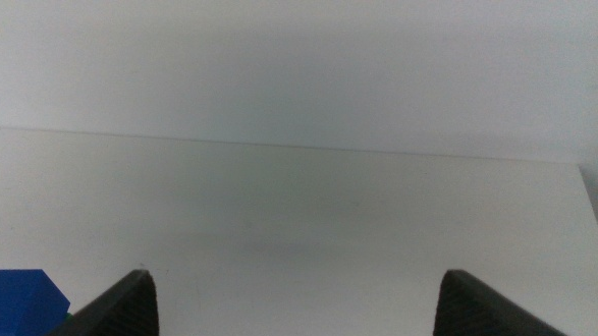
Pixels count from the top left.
1. Find: distance between gripper tips and the blue cube located at <14, 304>.
About 0.286 m
